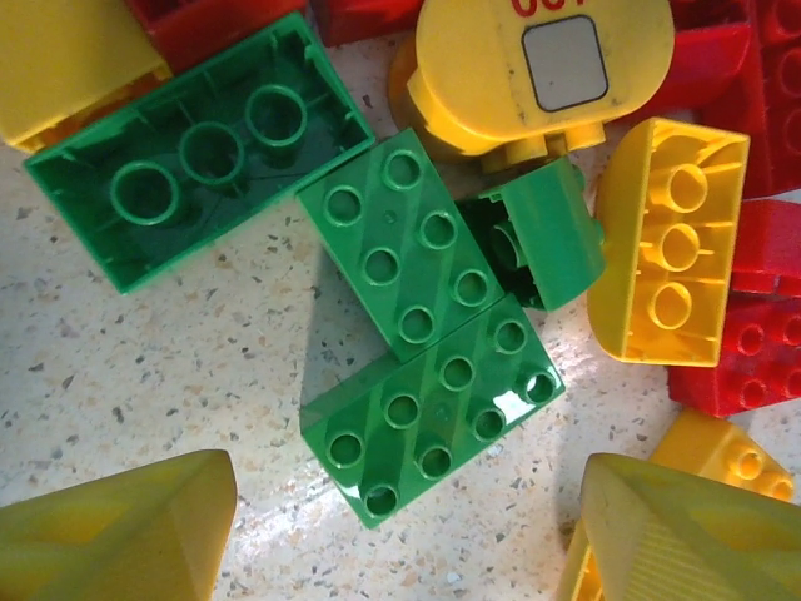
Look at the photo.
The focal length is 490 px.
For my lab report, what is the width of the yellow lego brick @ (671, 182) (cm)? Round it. About 3 centimetres.
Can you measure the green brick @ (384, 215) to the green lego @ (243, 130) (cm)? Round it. About 4 centimetres.
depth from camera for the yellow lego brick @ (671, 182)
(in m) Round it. About 0.13 metres.
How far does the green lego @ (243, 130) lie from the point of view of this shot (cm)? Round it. About 11 centimetres.
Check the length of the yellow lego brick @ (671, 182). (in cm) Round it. About 6 centimetres.
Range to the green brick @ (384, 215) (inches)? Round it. About 4 inches.
